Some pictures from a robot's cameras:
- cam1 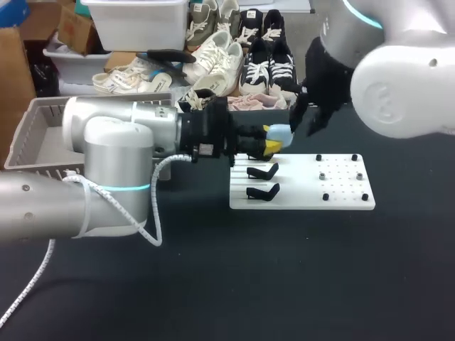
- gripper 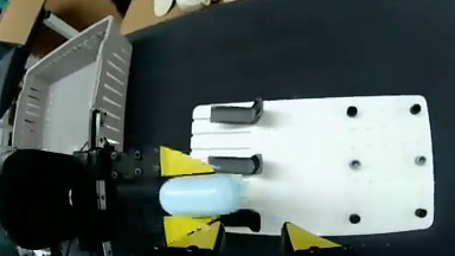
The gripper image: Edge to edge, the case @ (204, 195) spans 2.2 centimetres.
